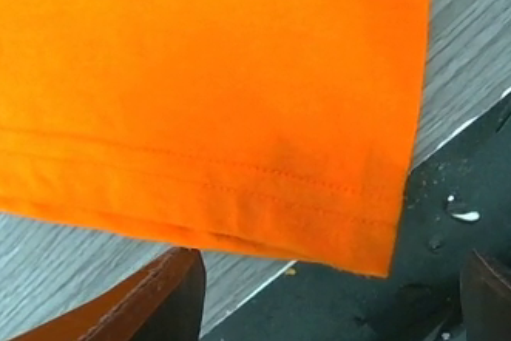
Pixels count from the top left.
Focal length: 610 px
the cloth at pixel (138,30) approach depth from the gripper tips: 5.8 centimetres
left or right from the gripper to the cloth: left
